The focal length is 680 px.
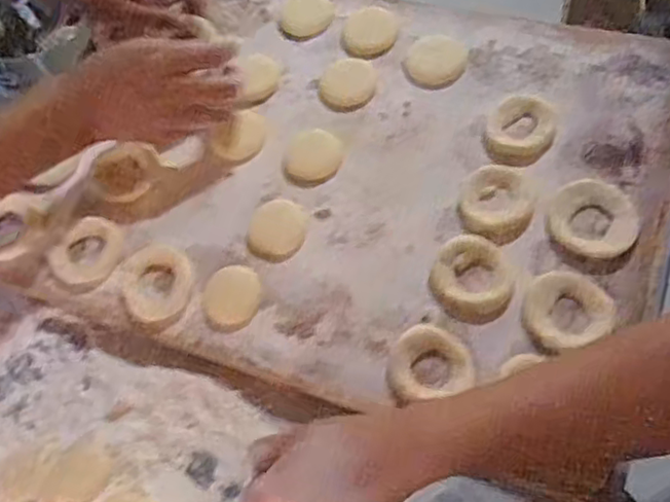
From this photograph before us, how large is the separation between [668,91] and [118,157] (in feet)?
1.689

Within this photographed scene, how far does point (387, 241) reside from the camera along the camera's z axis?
58.9cm

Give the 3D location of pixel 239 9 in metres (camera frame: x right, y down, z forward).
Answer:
(-0.103, -0.262, 0.741)

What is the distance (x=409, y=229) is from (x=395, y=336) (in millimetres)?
98

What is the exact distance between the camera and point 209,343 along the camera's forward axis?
1.868 feet

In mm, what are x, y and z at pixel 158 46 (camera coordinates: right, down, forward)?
(-156, -181, 604)

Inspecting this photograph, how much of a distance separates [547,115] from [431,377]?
0.881 ft

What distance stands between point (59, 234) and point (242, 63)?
0.241 meters

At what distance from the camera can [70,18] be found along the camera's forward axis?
70.0 centimetres

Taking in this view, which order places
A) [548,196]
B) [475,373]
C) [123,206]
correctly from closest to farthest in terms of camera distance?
1. [475,373]
2. [548,196]
3. [123,206]

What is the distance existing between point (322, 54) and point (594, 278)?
34.7 cm

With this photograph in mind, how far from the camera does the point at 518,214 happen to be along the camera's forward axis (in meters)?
0.577

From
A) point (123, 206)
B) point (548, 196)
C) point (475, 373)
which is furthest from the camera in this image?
point (123, 206)

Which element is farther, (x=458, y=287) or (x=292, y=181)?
(x=292, y=181)

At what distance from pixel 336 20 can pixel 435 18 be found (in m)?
0.103

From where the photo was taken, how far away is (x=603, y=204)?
58.1 centimetres

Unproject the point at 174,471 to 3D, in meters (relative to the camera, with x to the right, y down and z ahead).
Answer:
(-0.129, 0.177, 0.546)

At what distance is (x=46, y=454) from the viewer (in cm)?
55.9

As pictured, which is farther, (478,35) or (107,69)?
(478,35)

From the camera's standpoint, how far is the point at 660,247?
22.11 inches

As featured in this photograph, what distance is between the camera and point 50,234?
24.59 inches

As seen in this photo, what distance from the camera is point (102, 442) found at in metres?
0.556

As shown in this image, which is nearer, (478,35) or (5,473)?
(5,473)
